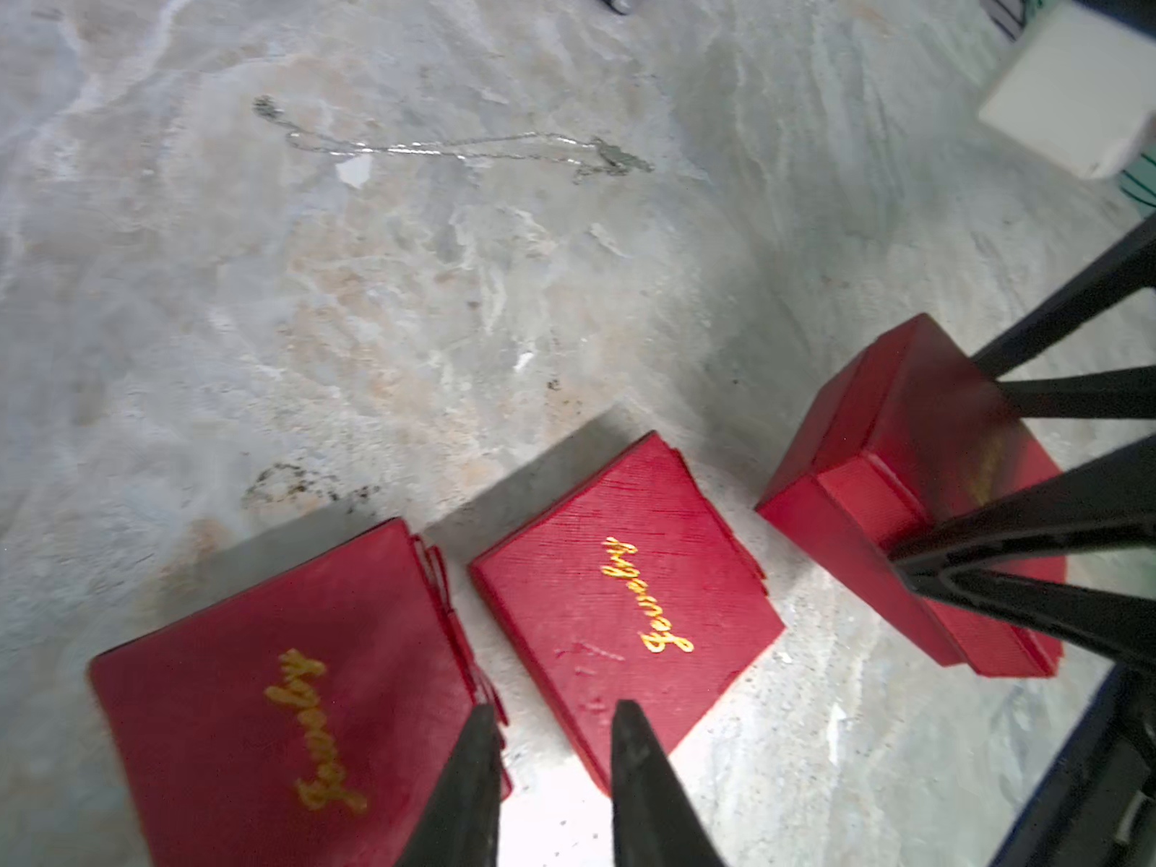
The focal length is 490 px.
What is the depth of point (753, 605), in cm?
17.9
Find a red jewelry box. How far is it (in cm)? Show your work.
Location: (623, 588)
Edge pixels: (556, 503), (704, 712)
Size in pixels = √((704 - 556)² + (712 - 503)²) = 256 px
True size ≈ 8.2 cm
Depth = focal length · true size / size in pixels = 490 · 8.2 / 256 = 15.7 cm
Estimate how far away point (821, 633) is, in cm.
22.3
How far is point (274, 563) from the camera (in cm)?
17.3
